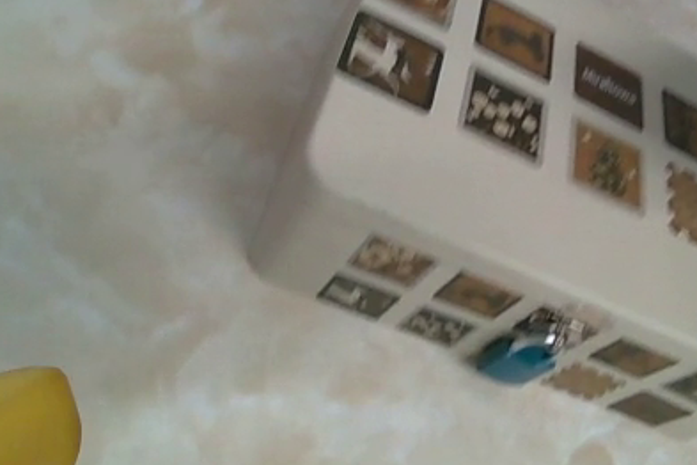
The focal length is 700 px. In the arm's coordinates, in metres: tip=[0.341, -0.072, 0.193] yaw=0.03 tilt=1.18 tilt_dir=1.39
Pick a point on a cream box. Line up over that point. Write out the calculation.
Cream box: at (447, 222)
Going straight down, the gripper lands: below the image
Error right in the image ≈ 0.057 m
Error up in the image ≈ 0.101 m
Image right, in the arm's axes = (cos(yaw), sin(yaw)) = (cos(0.03), sin(0.03)) = (1.000, 0.030)
Image up, in the arm's axes = (-sin(yaw), cos(yaw)) = (-0.030, 1.000)
Move = error right × image right + error up × image up = 0.057 × (1.000, 0.030) + 0.101 × (-0.030, 1.000) = (0.054, 0.103) m
Goal = tip + move = (0.341, -0.072) + (0.054, 0.103) = (0.395, 0.031) m
Length of the move = √(0.054² + 0.103²) = 0.116 m
Lined up to begin with (within 0.02 m)? 0.116 ≥ 0.02, so no
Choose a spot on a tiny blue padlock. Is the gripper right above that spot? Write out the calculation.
Tiny blue padlock: at (522, 355)
Going straight down, the gripper lands: below the image
Error right in the image ≈ 0.119 m
Error up in the image ≈ 0.082 m
Image right, in the arm's axes = (cos(yaw), sin(yaw)) = (cos(0.03), sin(0.03)) = (1.000, 0.030)
Image up, in the arm's axes = (-sin(yaw), cos(yaw)) = (-0.030, 1.000)
Move = error right × image right + error up × image up = 0.119 × (1.000, 0.030) + 0.082 × (-0.030, 1.000) = (0.117, 0.086) m
Goal = tip + move = (0.341, -0.072) + (0.117, 0.086) = (0.458, 0.014) m
Length of the move = √(0.117² + 0.086²) = 0.145 m
Lined up (within 0.02 m)? 0.145 ≥ 0.02, so no
